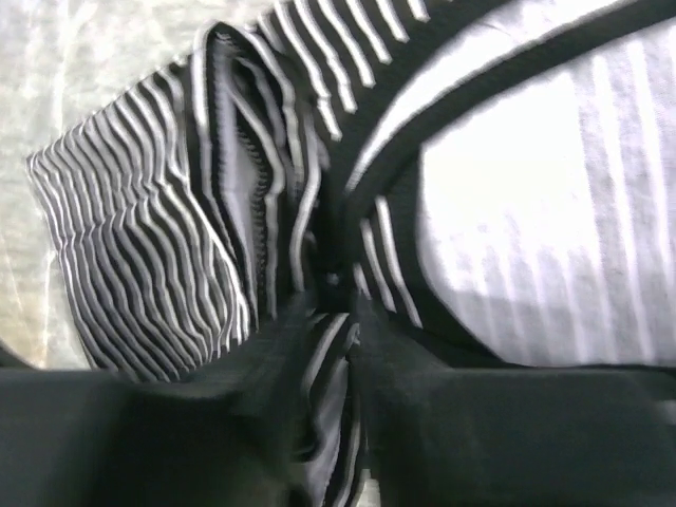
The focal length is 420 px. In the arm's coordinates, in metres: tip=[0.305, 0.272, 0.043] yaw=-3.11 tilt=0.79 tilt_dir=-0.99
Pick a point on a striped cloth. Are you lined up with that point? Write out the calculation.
Striped cloth: at (191, 200)
Spot straight below the gripper: (359, 286)
Error right in the picture ≈ -0.093 m
Error up in the picture ≈ 0.031 m
Picture right, in the arm's axes = (cos(yaw), sin(yaw)) = (cos(-3.11), sin(-3.11)) = (-1.000, -0.032)
Picture up, in the arm's axes = (-sin(yaw), cos(yaw)) = (0.032, -1.000)
Move = error right × picture right + error up × picture up = -0.093 × (-1.000, -0.032) + 0.031 × (0.032, -1.000) = (0.094, -0.028) m
Goal = tip + move = (0.305, 0.272) + (0.094, -0.028) = (0.399, 0.244) m
Distance to move = √(0.094² + (-0.028)²) = 0.098 m
Lined up (within 0.02 m)? 0.098 ≥ 0.02, so no
